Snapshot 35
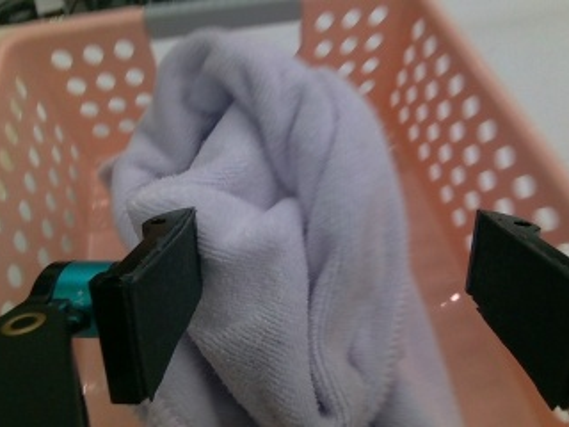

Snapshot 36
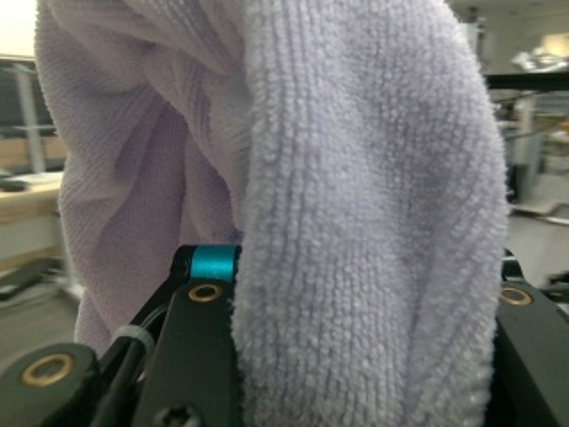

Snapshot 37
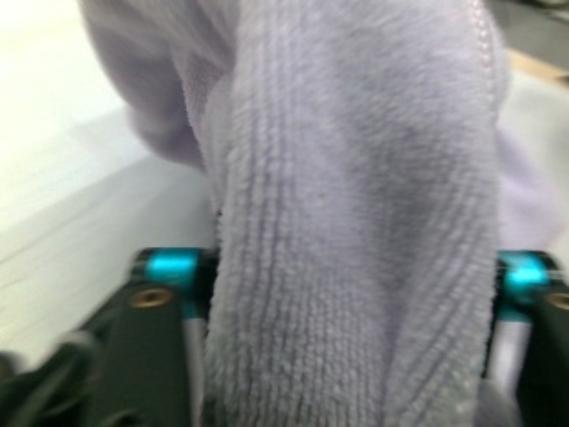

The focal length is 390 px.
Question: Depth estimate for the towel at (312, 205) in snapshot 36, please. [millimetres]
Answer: Approx. 60 mm

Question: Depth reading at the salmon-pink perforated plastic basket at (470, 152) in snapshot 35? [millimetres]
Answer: Approx. 176 mm

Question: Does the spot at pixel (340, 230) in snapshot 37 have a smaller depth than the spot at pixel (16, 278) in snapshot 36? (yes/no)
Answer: Yes

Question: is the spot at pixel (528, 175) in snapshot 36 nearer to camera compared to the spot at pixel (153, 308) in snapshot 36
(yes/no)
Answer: No

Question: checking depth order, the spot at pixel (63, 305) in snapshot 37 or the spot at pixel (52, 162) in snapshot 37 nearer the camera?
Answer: The spot at pixel (63, 305) in snapshot 37

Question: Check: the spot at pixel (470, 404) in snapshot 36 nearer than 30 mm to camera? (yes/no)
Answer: No

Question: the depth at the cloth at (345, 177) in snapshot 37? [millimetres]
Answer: Approx. 63 mm

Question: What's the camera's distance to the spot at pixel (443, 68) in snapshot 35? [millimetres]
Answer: Approx. 185 mm

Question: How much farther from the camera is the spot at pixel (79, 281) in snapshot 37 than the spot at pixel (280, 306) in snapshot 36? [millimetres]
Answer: 90 mm

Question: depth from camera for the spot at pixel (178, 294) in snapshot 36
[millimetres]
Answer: Approx. 74 mm

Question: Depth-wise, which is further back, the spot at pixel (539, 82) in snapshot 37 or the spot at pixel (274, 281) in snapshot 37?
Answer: The spot at pixel (539, 82) in snapshot 37

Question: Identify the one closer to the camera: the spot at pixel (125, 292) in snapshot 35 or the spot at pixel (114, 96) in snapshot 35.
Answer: The spot at pixel (125, 292) in snapshot 35

